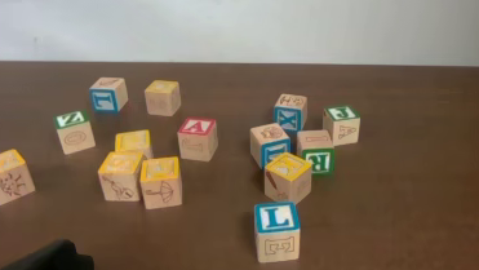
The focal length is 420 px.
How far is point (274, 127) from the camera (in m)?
0.415
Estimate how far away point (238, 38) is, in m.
0.615
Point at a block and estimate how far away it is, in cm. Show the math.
Location: (274, 216)
Edge pixels: (275, 203), (280, 260)
Size in the image = √((280 − 275)² + (260 − 203)²) = 57 px
Real size ≈ 4.1 cm
Depth = focal length × real size ÷ size in the image = 420 × 4.1 ÷ 57 = 30.2 cm
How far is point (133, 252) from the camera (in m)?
0.314
